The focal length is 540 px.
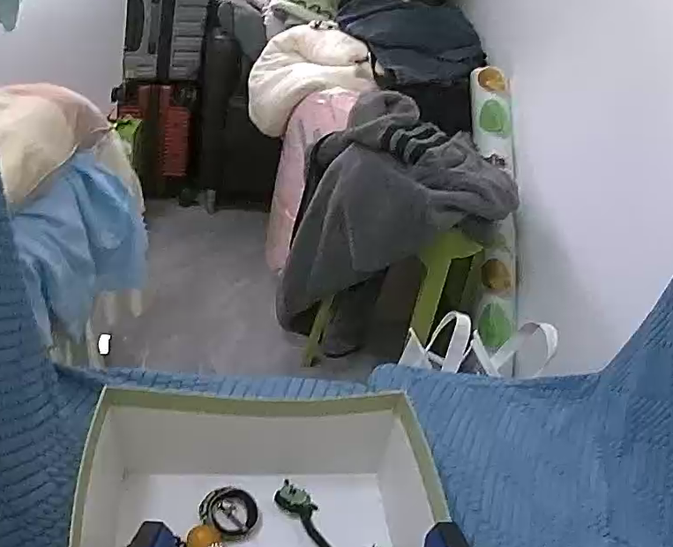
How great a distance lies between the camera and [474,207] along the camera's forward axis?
926 mm

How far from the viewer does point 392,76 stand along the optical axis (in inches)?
50.00

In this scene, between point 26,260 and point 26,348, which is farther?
point 26,260

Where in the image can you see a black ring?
(230, 505)

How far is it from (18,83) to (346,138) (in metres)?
1.781

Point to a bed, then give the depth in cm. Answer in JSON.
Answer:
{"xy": [67, 183], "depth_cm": 65.7}

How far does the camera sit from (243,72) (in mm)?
1610

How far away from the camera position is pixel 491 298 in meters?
1.127

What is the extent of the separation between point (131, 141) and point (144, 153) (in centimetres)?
28.9

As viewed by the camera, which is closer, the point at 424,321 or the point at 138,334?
the point at 424,321

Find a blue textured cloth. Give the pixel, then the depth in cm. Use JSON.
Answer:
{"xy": [614, 466], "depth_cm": 57.7}

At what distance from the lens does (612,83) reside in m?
0.882

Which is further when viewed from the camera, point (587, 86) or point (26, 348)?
point (587, 86)

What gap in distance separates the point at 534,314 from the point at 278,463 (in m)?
0.799

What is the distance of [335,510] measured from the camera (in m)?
0.441

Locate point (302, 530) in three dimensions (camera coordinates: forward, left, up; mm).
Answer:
(416, 27, -213)

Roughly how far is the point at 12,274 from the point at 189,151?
143.8cm

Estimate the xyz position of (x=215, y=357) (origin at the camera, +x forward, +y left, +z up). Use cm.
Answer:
(122.2, 27.9, -19.1)

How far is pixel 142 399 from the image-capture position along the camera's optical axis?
388 mm

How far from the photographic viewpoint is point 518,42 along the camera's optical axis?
1219mm
